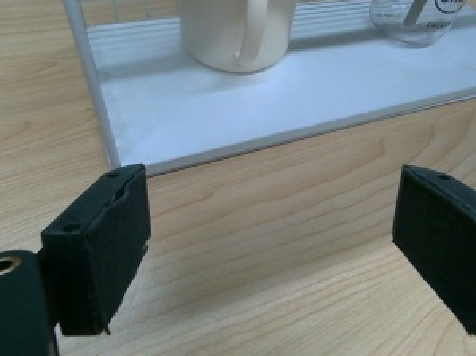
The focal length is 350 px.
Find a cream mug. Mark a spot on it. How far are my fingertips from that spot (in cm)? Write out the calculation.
Where the fingertips would meet: pixel (266, 188), depth: about 11.4 cm
Cream mug: pixel (238, 7), depth: about 21.1 cm
Ahead = object depth - fingertip depth = 21.1 - 11.4 = 9.7 cm
Right of the fingertips: about -0.9 cm
Down from the fingertips: about -10.4 cm
Total distance = sqrt(ahead^2 + right^2 + down^2) = sqrt(9.7^2 + (-0.9)^2 + (-10.4)^2) = 14.2 cm
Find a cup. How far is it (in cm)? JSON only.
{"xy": [419, 2], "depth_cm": 27.1}
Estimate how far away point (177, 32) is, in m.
0.28
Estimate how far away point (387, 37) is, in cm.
31.2
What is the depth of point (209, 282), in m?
0.18
